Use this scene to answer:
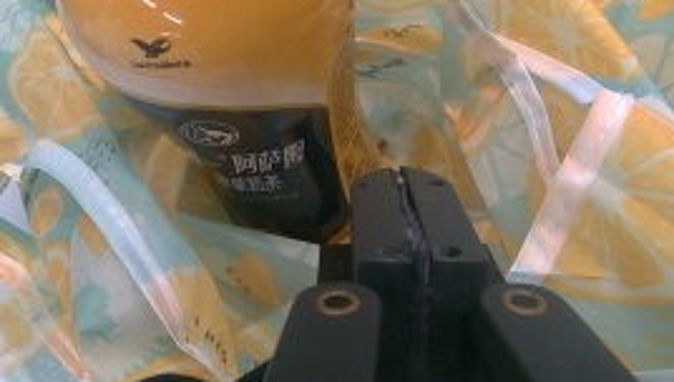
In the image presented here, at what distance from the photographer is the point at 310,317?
69mm

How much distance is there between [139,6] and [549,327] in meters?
0.080

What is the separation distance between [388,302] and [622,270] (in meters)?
0.078

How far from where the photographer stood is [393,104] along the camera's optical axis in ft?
0.633

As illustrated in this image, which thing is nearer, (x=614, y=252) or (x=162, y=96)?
(x=162, y=96)

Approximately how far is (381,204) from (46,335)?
5.40 inches

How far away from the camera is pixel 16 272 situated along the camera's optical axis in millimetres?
182

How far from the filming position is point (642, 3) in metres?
0.170

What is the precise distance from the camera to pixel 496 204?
0.161 meters

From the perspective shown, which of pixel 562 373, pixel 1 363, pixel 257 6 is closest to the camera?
pixel 562 373

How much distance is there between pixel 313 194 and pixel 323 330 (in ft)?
0.244

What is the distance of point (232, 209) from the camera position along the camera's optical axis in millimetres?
147

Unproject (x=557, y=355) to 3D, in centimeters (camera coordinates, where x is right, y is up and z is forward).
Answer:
(2.5, -1.9, 6.1)

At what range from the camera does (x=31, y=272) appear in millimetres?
183

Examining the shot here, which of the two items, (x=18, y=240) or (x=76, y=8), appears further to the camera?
(x=18, y=240)

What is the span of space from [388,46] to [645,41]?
0.081 m

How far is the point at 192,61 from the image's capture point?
9.7 centimetres

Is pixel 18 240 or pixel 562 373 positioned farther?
pixel 18 240

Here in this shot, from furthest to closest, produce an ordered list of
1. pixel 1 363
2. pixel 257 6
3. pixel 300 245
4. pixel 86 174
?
pixel 1 363
pixel 300 245
pixel 86 174
pixel 257 6

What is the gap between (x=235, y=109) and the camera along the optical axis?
0.109 m

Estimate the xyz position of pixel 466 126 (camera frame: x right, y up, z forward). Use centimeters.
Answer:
(4.0, 2.0, 16.9)

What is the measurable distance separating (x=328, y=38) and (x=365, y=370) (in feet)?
0.229

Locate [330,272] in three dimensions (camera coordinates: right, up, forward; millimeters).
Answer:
(-1, -13, 91)
